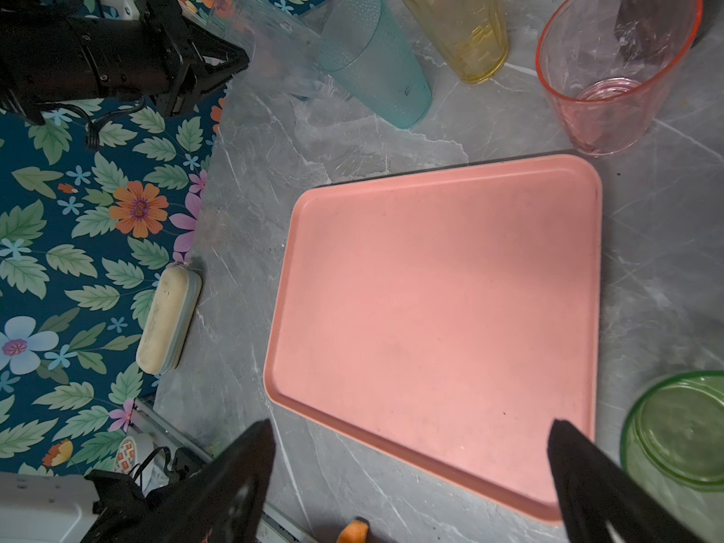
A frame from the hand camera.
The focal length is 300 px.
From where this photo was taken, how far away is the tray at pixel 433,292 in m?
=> Approx. 0.306 metres
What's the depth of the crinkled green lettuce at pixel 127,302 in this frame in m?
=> I don't see any crinkled green lettuce in this image.
